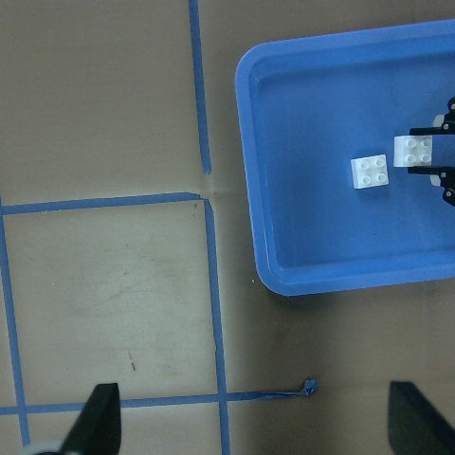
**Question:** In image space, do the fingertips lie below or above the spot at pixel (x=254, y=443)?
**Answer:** Above.

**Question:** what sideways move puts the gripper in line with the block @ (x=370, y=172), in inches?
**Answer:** right: 5.6

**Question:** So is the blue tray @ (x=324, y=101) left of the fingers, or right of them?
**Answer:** right

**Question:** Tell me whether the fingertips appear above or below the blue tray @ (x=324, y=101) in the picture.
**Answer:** Below.

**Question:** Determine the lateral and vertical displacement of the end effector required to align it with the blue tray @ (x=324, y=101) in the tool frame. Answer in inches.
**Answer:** right: 3.8 / up: 6.3

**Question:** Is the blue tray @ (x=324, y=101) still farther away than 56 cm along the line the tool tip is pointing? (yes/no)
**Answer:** No.

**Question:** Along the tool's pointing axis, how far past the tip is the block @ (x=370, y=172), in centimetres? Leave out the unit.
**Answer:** 32.2

